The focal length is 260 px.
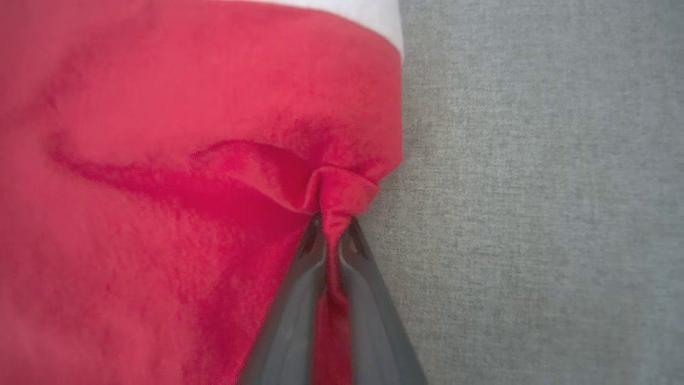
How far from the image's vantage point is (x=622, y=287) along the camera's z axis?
0.254ft

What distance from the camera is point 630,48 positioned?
88 millimetres
